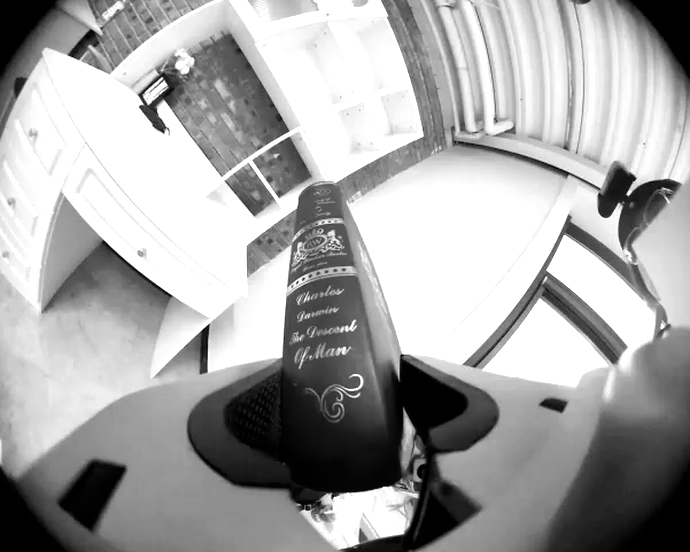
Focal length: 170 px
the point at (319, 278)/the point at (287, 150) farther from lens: the point at (287, 150)
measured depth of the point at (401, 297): 59.3 cm
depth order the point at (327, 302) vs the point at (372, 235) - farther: the point at (372, 235)
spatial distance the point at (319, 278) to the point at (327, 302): 1.6 cm
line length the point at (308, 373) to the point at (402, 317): 53.1 cm
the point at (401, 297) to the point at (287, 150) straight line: 91.0 cm
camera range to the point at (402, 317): 54.9 cm
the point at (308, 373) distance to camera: 6.9 cm
